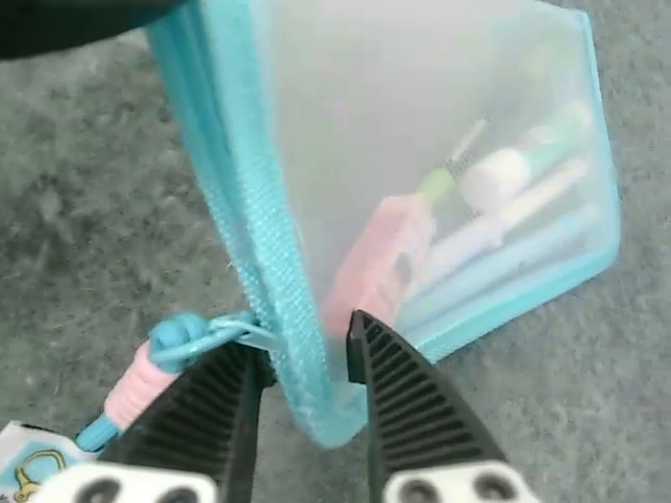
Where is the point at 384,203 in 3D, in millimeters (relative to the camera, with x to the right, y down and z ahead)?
(15, -18, 181)

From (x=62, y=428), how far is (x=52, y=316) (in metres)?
0.034

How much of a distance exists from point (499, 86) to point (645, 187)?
0.367ft

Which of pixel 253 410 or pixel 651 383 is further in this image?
pixel 651 383

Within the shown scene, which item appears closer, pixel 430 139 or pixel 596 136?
pixel 430 139

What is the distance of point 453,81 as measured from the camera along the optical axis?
205mm

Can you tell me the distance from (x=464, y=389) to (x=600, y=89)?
0.607 feet

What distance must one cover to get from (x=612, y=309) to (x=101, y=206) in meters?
0.233

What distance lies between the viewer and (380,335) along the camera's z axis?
0.114m

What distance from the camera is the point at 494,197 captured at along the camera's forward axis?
207mm

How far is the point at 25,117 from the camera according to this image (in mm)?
156

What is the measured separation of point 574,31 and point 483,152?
0.097m

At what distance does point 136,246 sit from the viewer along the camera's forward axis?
162 mm

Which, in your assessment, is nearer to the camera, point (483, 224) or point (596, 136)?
point (483, 224)

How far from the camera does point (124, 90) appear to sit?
0.169 metres

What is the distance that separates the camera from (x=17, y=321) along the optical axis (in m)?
0.146

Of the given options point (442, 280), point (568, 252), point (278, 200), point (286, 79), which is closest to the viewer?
point (278, 200)

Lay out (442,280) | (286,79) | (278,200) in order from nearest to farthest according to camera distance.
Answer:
(278,200)
(286,79)
(442,280)

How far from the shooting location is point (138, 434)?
80 millimetres

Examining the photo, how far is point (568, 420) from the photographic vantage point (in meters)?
0.215

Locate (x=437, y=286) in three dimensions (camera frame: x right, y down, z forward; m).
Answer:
(0.037, 0.014, 0.188)

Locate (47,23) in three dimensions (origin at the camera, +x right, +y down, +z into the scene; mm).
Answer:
(-45, -35, 71)

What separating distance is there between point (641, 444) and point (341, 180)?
0.636ft
